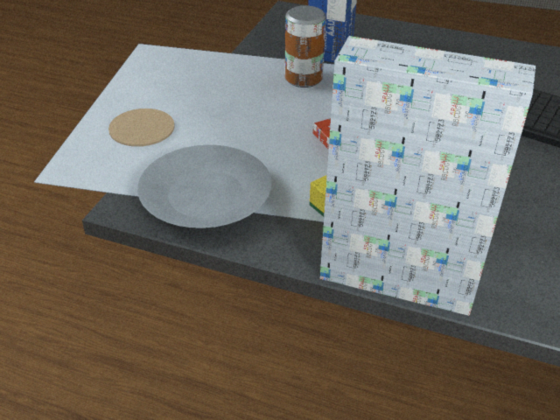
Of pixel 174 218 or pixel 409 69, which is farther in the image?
pixel 174 218

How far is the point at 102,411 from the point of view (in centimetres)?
170.2

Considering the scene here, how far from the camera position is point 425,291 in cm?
80.3

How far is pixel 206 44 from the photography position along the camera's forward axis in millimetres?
3172

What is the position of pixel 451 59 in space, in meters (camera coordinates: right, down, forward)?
(0.162, -0.143, 0.658)

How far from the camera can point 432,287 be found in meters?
0.795

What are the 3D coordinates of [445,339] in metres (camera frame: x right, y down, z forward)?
(0.450, 0.353, 1.883)

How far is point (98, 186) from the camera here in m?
0.978

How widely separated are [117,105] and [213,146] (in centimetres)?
22.4

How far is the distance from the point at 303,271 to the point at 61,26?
282.1 centimetres

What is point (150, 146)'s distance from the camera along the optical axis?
1054 millimetres

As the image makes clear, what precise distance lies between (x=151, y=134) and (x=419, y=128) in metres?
0.523

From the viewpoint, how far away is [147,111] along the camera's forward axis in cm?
112.1

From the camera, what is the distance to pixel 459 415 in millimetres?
1705

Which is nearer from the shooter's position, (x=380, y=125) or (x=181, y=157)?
(x=380, y=125)

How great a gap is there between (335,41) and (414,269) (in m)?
0.580

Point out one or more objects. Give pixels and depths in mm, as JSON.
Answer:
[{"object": "coaster", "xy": [141, 127], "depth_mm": 1086}, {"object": "plate", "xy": [204, 185], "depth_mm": 976}]

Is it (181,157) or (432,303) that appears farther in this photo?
(181,157)
